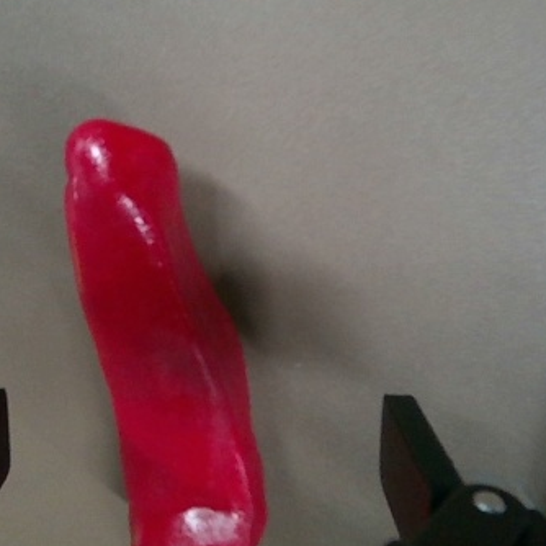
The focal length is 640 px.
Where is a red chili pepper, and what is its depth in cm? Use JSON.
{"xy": [162, 331], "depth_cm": 15.1}
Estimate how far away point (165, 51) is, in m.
0.181
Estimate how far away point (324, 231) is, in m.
0.182
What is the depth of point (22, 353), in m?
0.200
